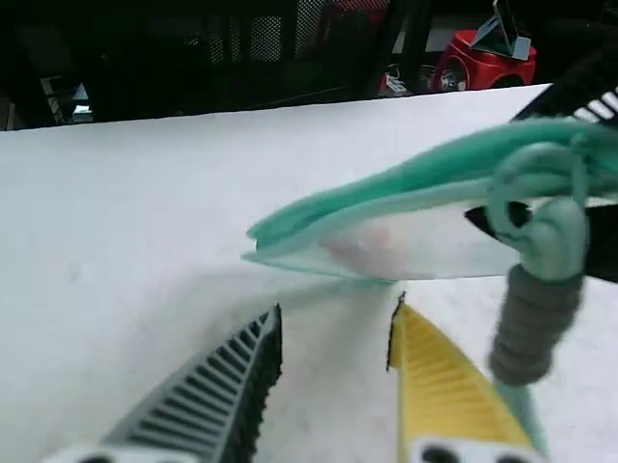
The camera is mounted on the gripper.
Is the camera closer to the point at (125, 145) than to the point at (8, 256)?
No.
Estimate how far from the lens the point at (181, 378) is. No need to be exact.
4 in.
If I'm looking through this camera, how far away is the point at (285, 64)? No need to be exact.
23 in.
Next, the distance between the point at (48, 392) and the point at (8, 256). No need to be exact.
5 in.
